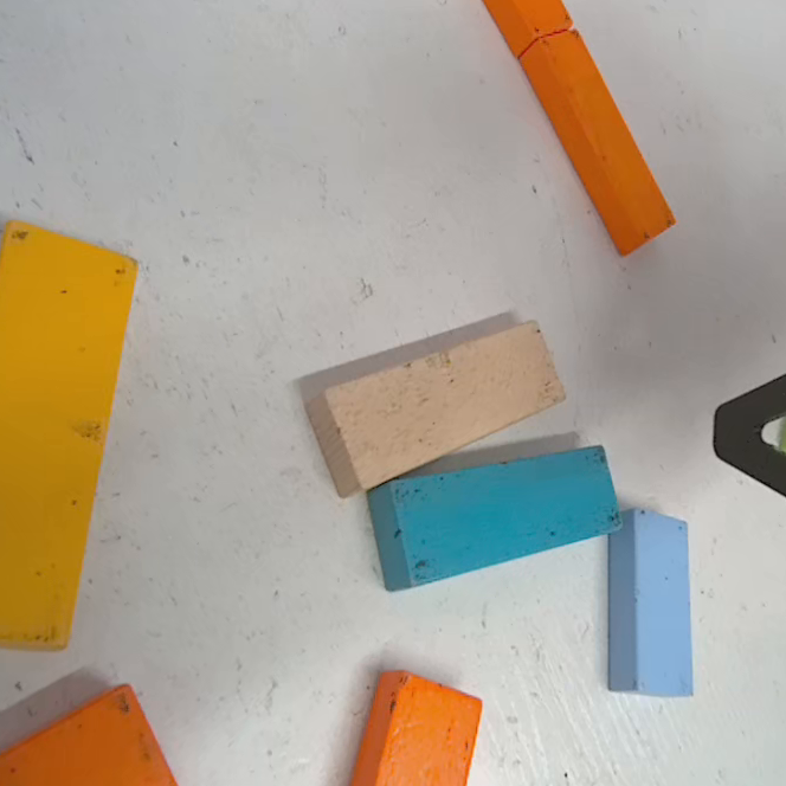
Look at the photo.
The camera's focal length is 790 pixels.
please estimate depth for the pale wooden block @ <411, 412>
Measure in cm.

24.6cm

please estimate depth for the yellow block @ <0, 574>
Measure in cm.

16.9cm

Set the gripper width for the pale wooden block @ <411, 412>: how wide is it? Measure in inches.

1.2in

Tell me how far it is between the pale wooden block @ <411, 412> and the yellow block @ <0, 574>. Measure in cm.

11.6cm

